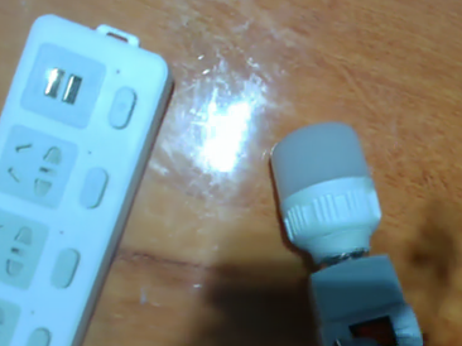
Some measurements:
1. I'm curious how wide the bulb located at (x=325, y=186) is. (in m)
0.046 meters
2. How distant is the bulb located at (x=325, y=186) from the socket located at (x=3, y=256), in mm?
162 millimeters
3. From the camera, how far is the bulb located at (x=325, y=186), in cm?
27.0 centimeters
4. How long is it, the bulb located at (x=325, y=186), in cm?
6.6 centimeters
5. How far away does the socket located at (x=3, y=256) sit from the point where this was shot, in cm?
28.3 centimeters
